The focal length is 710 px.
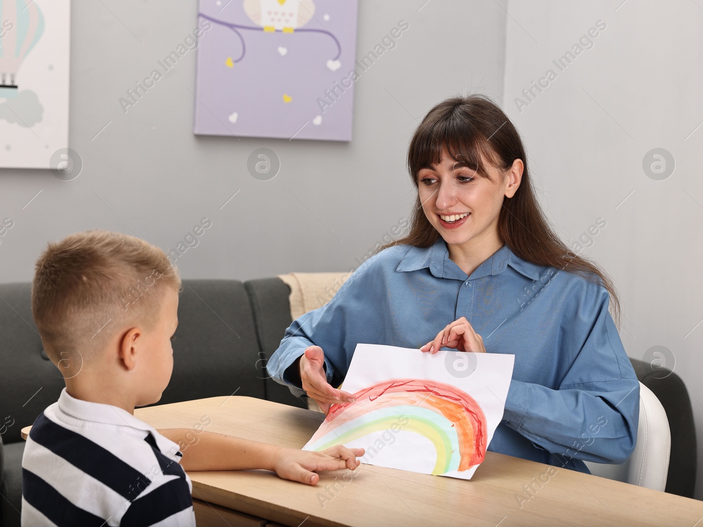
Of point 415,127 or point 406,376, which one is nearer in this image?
point 406,376

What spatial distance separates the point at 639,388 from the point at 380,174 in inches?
83.0

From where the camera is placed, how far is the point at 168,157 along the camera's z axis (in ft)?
9.30

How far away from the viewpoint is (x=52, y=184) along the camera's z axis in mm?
2644

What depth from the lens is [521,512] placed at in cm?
99

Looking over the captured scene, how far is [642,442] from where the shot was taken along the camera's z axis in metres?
1.32

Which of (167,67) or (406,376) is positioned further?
(167,67)

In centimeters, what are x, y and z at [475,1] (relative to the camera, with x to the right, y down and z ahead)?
(57, -121, 330)

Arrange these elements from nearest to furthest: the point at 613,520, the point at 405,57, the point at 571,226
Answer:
the point at 613,520 < the point at 571,226 < the point at 405,57

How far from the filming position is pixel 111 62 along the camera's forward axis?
8.86 feet

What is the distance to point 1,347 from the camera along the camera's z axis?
7.50 ft

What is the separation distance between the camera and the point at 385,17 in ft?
10.4

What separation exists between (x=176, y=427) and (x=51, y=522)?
0.47 m

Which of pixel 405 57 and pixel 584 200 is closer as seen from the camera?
pixel 584 200

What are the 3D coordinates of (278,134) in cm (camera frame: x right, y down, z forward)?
(-31, -54, 300)

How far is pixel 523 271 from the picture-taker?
1466 mm

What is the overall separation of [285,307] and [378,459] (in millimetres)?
1633

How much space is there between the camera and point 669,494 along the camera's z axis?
1071mm

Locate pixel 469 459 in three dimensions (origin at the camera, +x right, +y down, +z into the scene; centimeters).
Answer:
(19, 31, 113)

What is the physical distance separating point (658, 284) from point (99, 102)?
207 cm

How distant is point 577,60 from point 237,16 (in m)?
1.34

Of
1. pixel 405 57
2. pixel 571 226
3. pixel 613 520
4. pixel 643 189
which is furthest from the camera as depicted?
pixel 405 57

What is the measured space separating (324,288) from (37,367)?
106 centimetres
